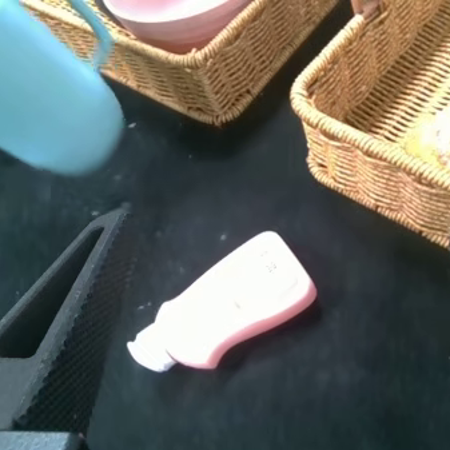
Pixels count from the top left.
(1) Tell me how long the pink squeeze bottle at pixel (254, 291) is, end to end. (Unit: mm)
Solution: Roughly 110mm.
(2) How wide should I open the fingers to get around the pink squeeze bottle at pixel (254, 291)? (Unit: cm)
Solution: Just about 4.6cm.
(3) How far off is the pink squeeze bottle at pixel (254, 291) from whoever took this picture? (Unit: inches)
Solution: Maybe 10.0in.
